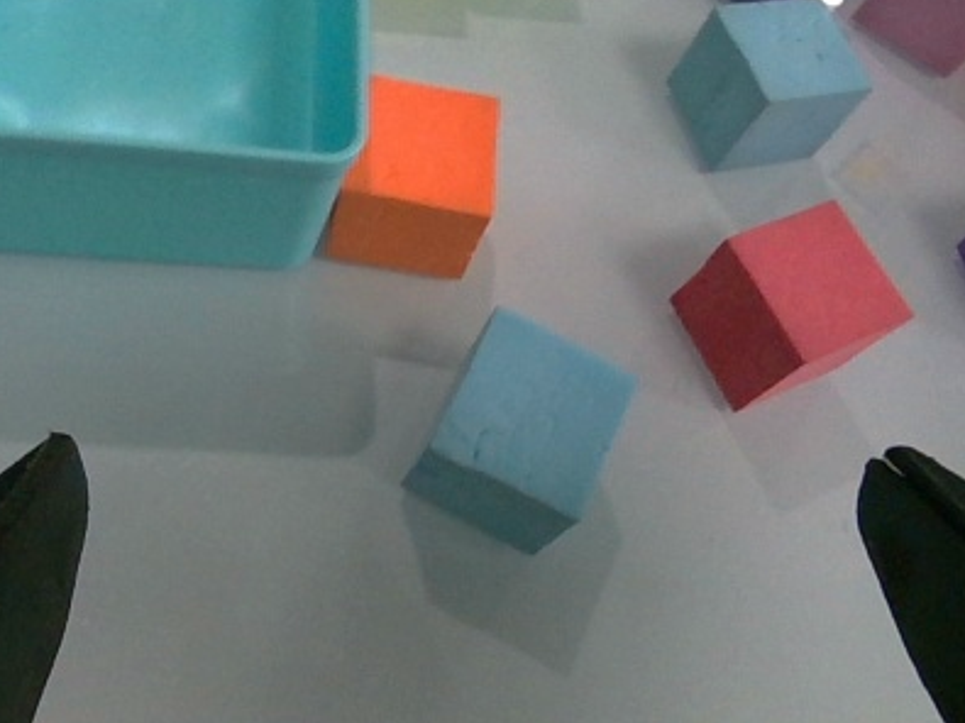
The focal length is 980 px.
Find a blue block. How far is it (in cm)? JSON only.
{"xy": [511, 462], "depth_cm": 33.2}
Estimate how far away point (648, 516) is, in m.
0.395
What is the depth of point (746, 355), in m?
0.402
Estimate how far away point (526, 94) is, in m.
0.487
